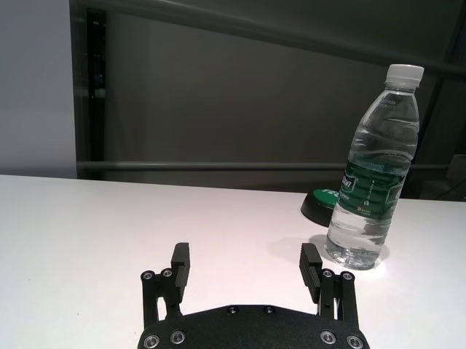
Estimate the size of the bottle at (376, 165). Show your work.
True size: about 21.7 cm
Endpoints: (343, 265), (411, 65)
Apparent size = sqrt((411 - 343)^2 + (265 - 65)^2) = 211 px
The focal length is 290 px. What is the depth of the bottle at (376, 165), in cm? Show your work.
Depth = focal length * true size / apparent size = 290 * 21.7 / 211 = 29.8 cm
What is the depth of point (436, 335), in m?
0.241
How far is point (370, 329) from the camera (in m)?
0.238
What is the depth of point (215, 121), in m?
0.888
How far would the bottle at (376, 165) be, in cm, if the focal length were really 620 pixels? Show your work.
Depth = focal length * true size / apparent size = 620 * 21.7 / 211 = 63.8 cm
